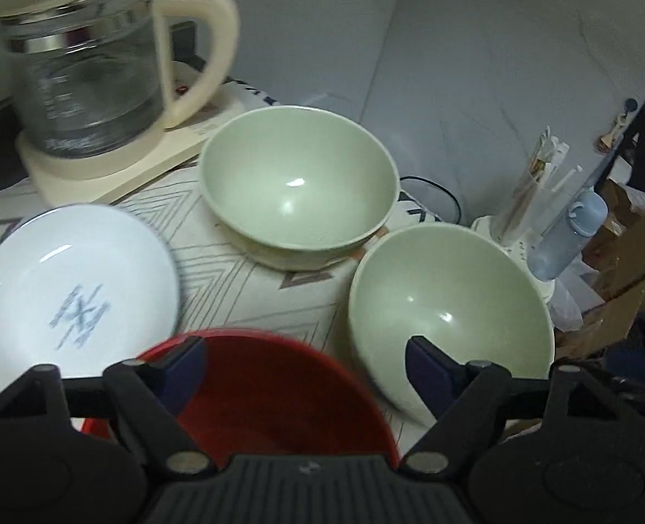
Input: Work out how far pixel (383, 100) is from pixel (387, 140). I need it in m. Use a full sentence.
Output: The Euclidean distance from pixel (383, 100) to pixel (387, 140) measures 0.121 metres.
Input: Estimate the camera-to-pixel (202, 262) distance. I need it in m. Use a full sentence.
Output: The range from the camera to pixel (202, 262) is 0.329 metres.
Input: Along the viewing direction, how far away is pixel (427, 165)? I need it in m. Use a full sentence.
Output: The distance between the lens and pixel (427, 165) is 1.071 metres.
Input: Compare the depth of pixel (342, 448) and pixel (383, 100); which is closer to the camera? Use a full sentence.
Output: Between pixel (383, 100) and pixel (342, 448), the nearer to the camera turns out to be pixel (342, 448).
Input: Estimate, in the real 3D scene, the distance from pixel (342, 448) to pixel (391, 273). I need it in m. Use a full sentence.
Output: In the real scene, pixel (342, 448) and pixel (391, 273) are separated by 0.132 metres, point to point.
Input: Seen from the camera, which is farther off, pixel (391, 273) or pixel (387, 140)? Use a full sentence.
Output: Between pixel (391, 273) and pixel (387, 140), the greater distance from the camera belongs to pixel (387, 140).
